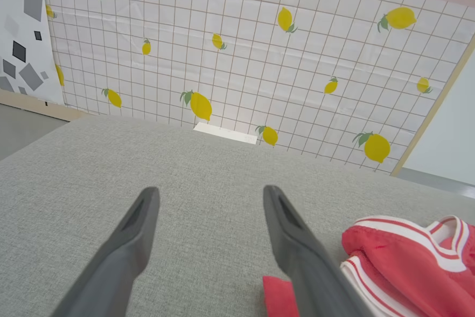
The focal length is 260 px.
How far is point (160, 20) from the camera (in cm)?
78.7
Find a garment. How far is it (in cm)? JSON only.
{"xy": [421, 261], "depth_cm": 16.3}
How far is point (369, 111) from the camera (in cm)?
76.9
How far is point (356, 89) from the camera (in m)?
0.748
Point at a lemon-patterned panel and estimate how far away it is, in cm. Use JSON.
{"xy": [234, 56], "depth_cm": 78.9}
